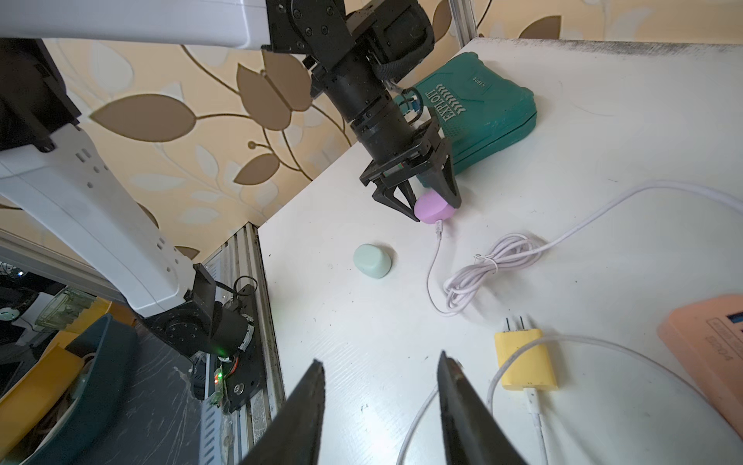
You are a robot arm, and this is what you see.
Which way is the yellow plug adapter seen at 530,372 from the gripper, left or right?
right

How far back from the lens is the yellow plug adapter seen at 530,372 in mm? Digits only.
221

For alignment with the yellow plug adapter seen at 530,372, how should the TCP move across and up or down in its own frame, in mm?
right: 128, down: 113

